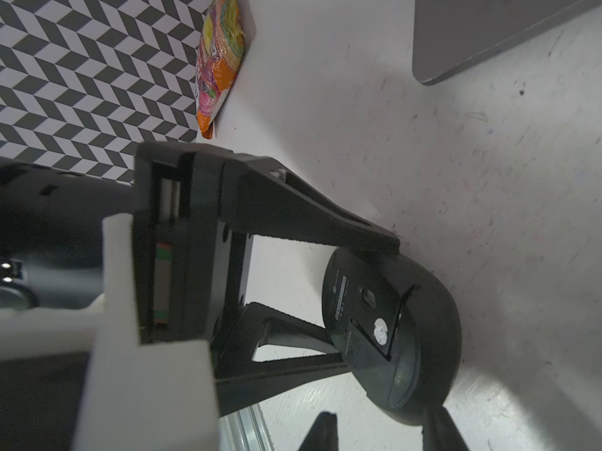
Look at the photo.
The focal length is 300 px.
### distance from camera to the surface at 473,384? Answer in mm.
about 104 mm

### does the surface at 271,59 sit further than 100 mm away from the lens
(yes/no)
yes

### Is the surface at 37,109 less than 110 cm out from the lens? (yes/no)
yes

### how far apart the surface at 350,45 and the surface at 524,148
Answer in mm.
about 133 mm

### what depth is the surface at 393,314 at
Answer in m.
about 0.12 m

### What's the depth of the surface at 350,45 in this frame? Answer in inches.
about 8 in

